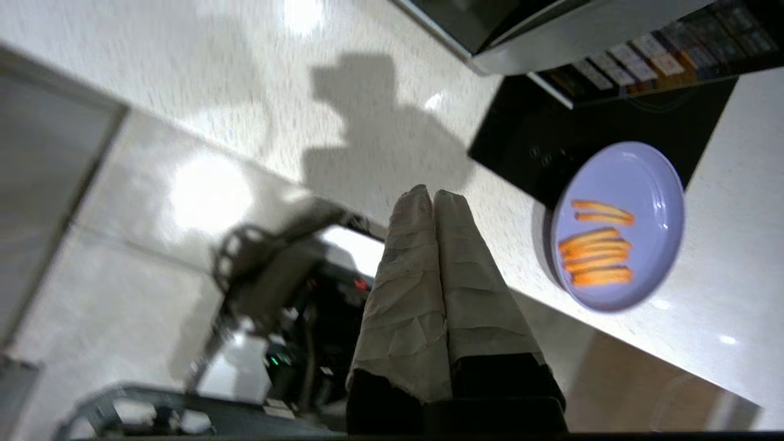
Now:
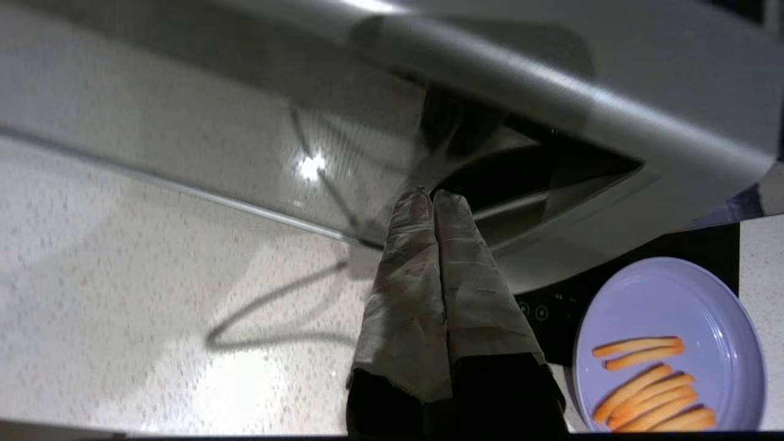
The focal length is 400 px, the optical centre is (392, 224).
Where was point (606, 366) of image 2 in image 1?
[577, 217]
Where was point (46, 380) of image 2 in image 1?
[134, 66]
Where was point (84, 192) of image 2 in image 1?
out of view
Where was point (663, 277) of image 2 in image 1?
[642, 163]
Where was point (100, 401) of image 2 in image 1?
[179, 102]
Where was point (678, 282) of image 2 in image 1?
[650, 170]
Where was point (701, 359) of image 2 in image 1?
[639, 234]
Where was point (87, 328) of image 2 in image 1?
[176, 31]
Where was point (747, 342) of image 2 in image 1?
[676, 229]
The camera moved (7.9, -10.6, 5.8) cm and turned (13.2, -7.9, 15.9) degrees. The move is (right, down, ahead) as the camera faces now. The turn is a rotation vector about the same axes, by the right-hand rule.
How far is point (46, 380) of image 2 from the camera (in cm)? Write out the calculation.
Same point in image 1: (134, 66)
Lens distortion: small
Without the rotation = (134, 66) rotated by (-13.2, 7.9, -15.9) degrees = (197, 231)
Disparity in x = 197 - 46 = 151 px
Pixels from centre = 197 - 392 = -195 px
Depth = (focal length · move right - pixels from centre · move ahead) / disparity = (400 · 7.9 - (-195) · 5.8) / 151 = (3160 - (-1131)) / 151 = 4291 / 151 = 28.4 cm
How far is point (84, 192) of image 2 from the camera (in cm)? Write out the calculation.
Same point in image 1: out of view, so can't triangulate
Estimated depth ≈ 30.8 cm
